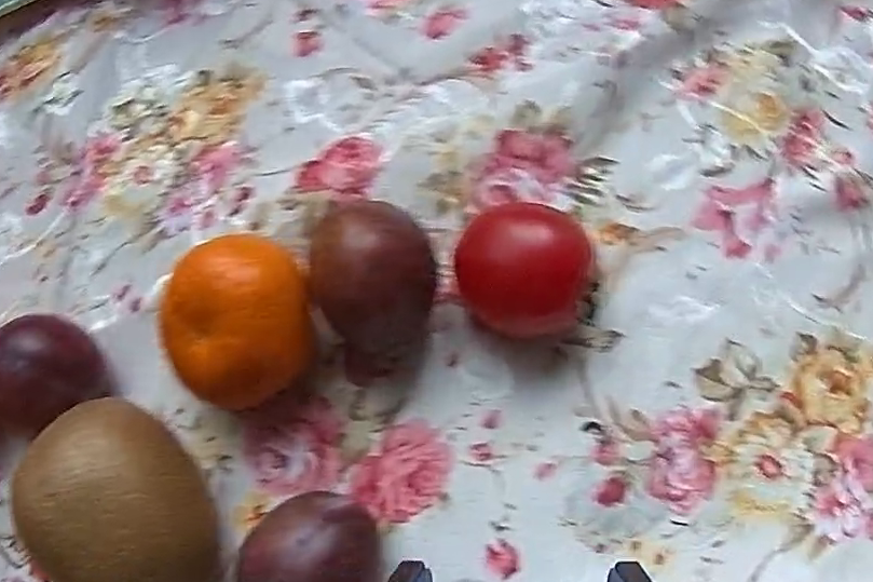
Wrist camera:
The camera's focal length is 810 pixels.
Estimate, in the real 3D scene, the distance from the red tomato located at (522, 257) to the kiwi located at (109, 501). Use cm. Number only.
11.0

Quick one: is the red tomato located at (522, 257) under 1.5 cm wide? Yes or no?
no

